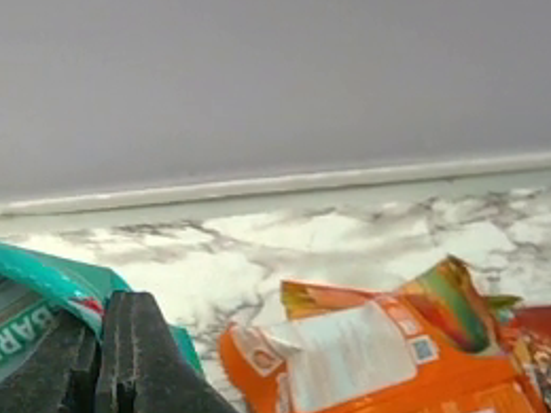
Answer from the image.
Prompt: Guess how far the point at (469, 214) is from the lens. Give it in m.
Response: about 0.582m

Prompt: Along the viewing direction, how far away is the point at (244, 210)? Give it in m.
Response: about 0.588m

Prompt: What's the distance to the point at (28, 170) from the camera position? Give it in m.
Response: about 0.587m

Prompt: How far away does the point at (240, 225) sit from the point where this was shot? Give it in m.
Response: about 0.579m

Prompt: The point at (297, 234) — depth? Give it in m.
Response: about 0.574m

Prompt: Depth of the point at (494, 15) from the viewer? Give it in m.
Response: about 0.535m

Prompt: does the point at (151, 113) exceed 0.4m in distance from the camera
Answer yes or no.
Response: yes

